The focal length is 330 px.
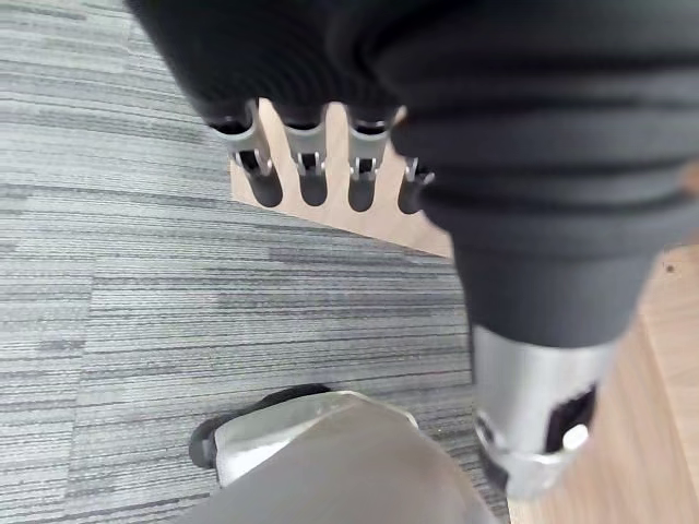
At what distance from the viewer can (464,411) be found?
0.534m

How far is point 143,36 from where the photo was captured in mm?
559

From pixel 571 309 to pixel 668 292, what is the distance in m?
0.753

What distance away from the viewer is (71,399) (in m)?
0.383

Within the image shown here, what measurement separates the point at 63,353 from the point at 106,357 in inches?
1.78

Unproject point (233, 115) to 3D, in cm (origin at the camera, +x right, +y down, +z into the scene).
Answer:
(-3.4, -4.2, 9.0)

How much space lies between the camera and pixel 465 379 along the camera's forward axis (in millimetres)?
552

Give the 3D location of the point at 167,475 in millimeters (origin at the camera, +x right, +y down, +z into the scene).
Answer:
(-225, 241, 389)

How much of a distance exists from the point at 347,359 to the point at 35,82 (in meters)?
0.621

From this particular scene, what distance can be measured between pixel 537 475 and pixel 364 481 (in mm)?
102

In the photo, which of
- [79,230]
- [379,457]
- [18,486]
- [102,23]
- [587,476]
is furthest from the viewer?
[102,23]

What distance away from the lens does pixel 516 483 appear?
0.070 meters

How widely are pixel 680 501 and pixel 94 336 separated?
0.915m

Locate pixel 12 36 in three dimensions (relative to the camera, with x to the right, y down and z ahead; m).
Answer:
(-0.534, -0.361, 0.491)

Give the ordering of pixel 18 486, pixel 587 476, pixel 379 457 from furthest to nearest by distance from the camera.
pixel 587 476
pixel 18 486
pixel 379 457

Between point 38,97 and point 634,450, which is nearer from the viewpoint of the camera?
point 38,97

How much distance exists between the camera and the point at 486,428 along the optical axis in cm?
7.0

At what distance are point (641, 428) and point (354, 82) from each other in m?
0.744

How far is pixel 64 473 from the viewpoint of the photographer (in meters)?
0.360

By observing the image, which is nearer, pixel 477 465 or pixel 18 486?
pixel 18 486

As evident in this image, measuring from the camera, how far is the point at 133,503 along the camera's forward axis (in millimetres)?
371

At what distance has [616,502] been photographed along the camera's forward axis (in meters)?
0.497

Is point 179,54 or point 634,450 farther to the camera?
point 634,450
